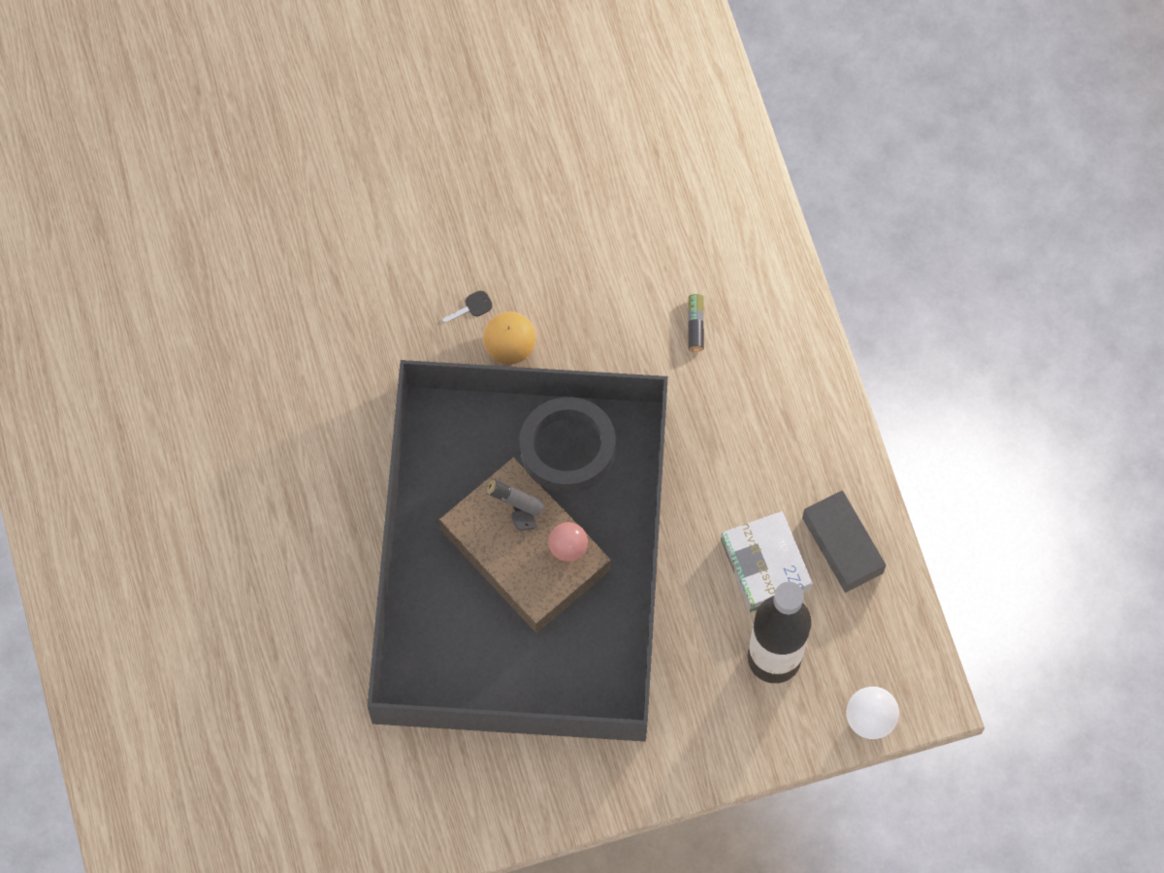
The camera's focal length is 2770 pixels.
- How far does the camera sit from the battery at (695,322), in m? Format: JSON
- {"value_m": 3.18}
- Between the ball at (872,712) and pixel (610,849), what's closest to the camera? Format: JSON
- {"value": "ball at (872,712)"}
- Please report the distance between the lens and pixel (483,612). I need it in m. Format: JSON
- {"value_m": 3.07}
- The box at (764,558) is how far from the camera, in m? Format: JSON
- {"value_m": 3.07}
- How much extra depth does pixel (631,850) have over pixel (627,592), in m? Format: JSON
- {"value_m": 0.74}
- what is distance of pixel (851,530) to the camera
I need it in m. Format: JSON
- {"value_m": 3.08}
- please estimate depth for pixel (238,697)
I need it in m. Format: JSON
- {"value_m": 3.04}
